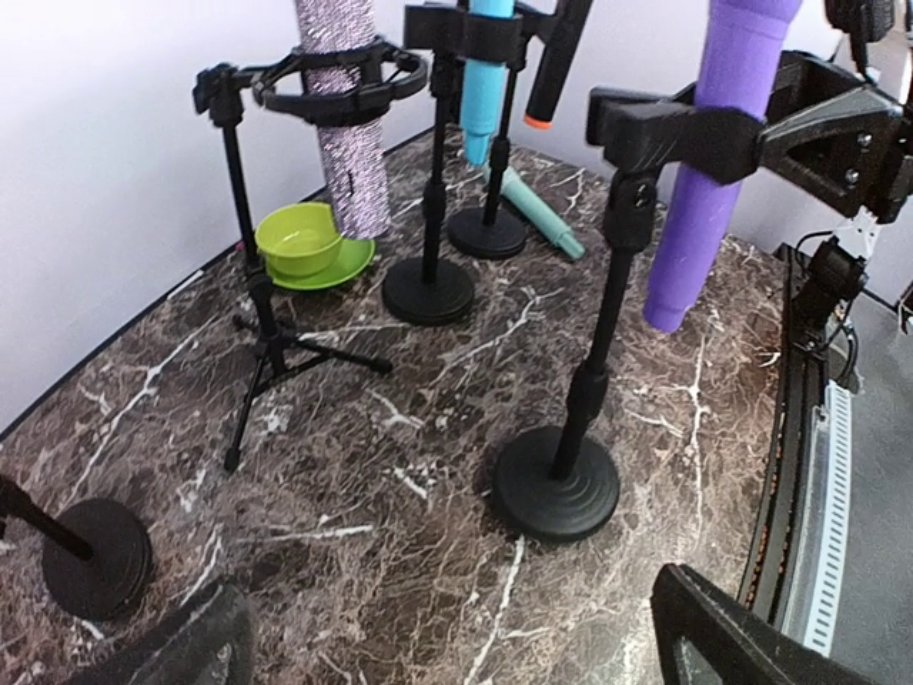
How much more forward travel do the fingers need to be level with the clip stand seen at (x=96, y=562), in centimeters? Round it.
14 cm.

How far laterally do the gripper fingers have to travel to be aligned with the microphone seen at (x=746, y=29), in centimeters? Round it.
Right by 12 cm.

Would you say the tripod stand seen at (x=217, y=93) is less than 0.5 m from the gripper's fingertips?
Yes.

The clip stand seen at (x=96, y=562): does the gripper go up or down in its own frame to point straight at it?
Down.

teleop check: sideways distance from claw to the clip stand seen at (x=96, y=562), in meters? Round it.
Left by 0.30 m.

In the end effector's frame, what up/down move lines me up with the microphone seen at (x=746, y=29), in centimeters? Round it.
Up by 14 cm.

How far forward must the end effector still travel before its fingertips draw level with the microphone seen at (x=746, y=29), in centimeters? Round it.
12 cm.

